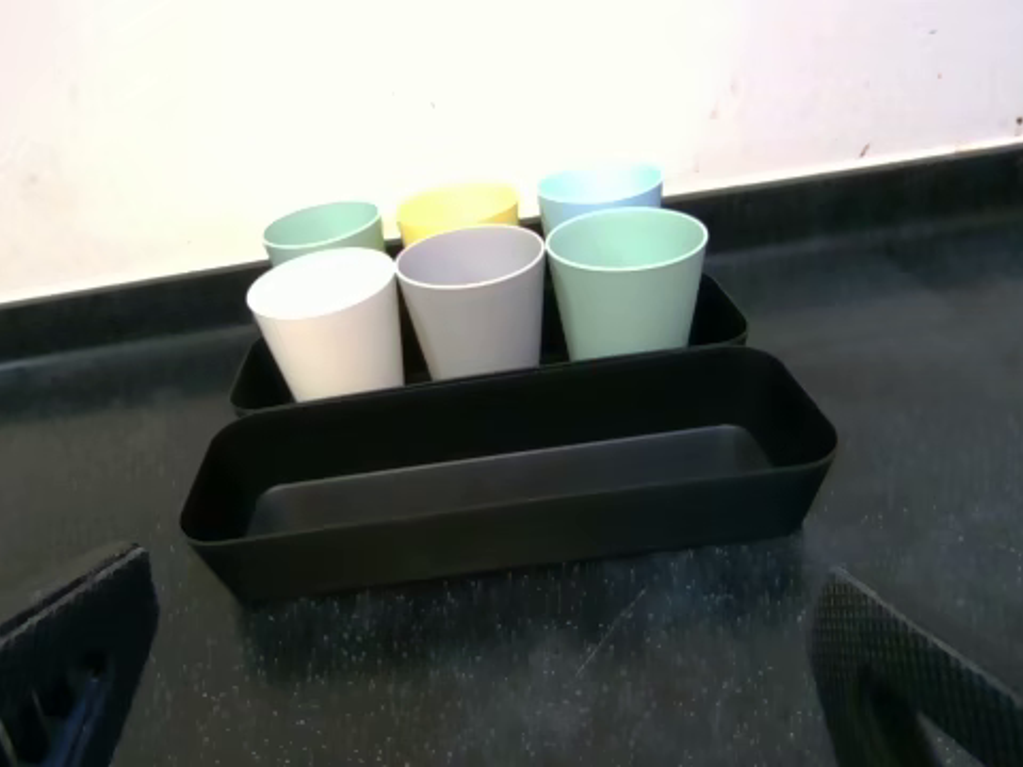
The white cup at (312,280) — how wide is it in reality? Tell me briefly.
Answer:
Just about 0.065 m.
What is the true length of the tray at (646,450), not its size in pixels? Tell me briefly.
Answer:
About 0.261 m, I think.
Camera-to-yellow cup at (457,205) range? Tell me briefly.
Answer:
Close to 0.417 m.
